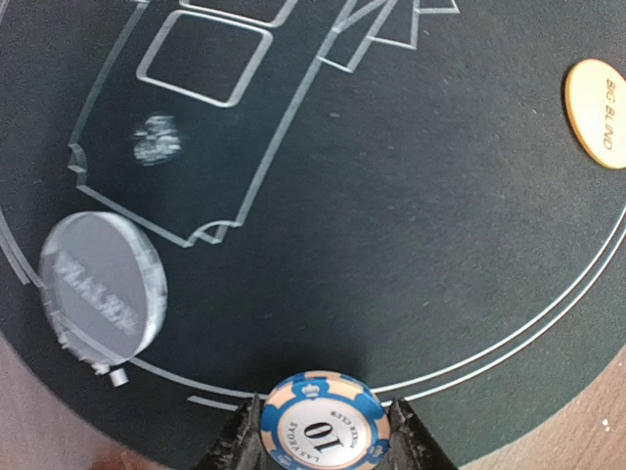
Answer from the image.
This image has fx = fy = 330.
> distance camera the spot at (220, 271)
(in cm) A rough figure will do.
11
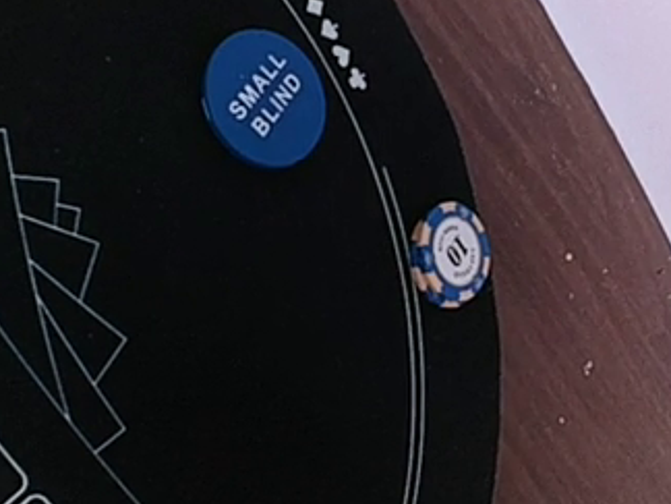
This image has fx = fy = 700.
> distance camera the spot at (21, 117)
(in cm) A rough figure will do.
18
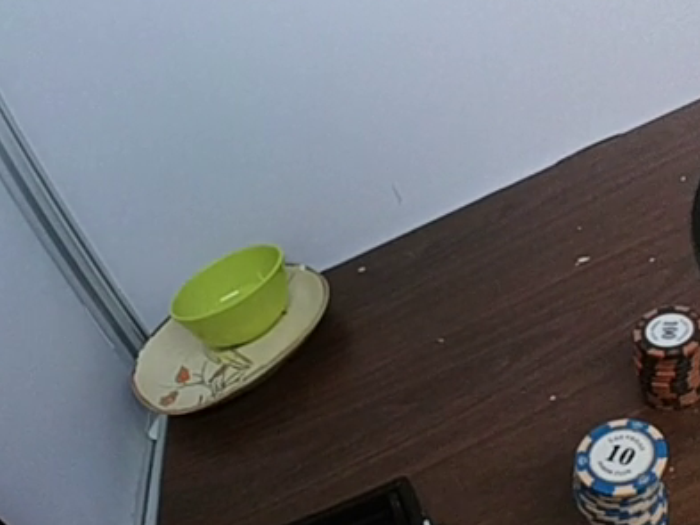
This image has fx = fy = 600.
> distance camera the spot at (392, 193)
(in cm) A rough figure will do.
60
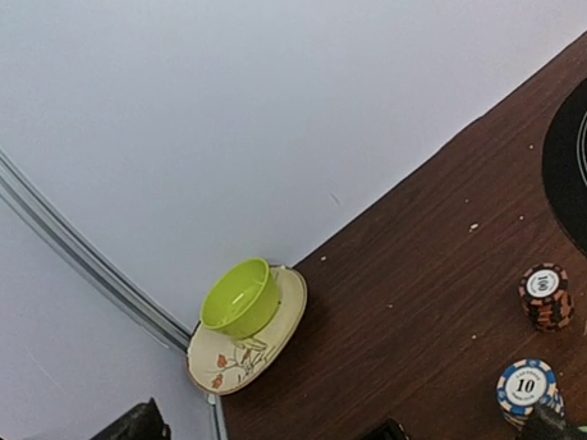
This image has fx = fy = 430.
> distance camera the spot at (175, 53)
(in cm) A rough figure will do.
49
